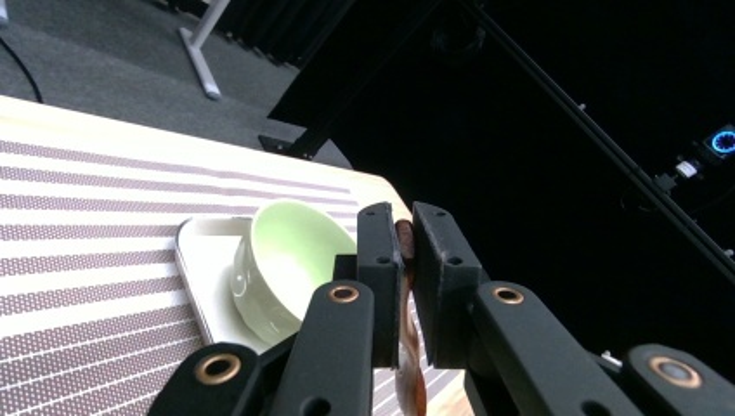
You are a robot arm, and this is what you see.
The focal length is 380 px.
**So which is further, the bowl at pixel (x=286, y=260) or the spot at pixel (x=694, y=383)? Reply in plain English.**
Of the bowl at pixel (x=286, y=260) and the spot at pixel (x=694, y=383), the one farther from the camera is the bowl at pixel (x=286, y=260).

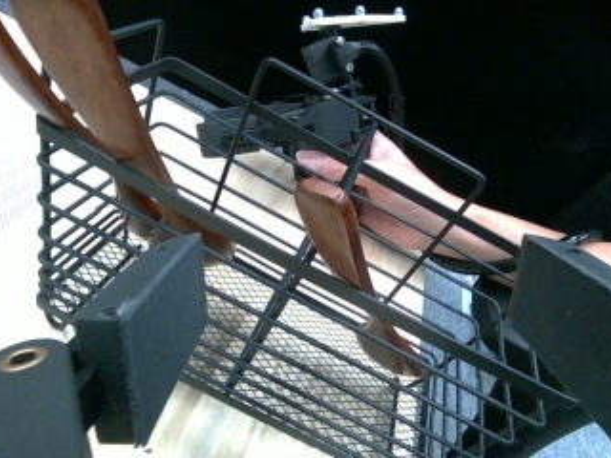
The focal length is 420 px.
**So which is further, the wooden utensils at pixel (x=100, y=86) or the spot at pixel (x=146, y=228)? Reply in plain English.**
Of the wooden utensils at pixel (x=100, y=86) and the spot at pixel (x=146, y=228), the one farther from the camera is the spot at pixel (x=146, y=228).

